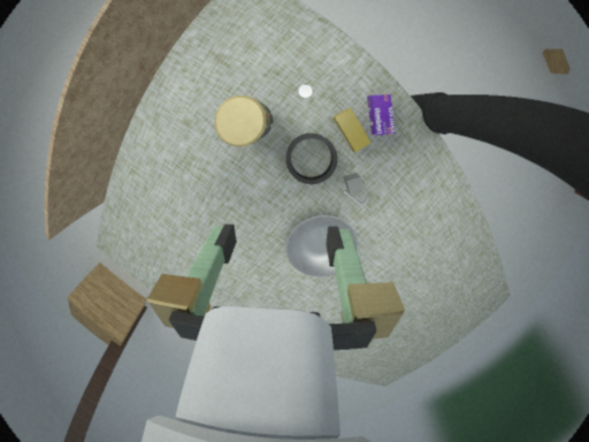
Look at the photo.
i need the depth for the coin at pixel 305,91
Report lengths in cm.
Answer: Roughly 34.3 centimetres
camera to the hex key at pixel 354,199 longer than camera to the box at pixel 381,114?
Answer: Yes
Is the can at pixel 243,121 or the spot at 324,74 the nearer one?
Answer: The can at pixel 243,121
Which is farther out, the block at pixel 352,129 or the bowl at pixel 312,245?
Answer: The bowl
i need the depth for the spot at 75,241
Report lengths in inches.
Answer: Roughly 51.0 inches
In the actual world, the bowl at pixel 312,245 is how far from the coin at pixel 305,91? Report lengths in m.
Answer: Roughly 0.317 metres
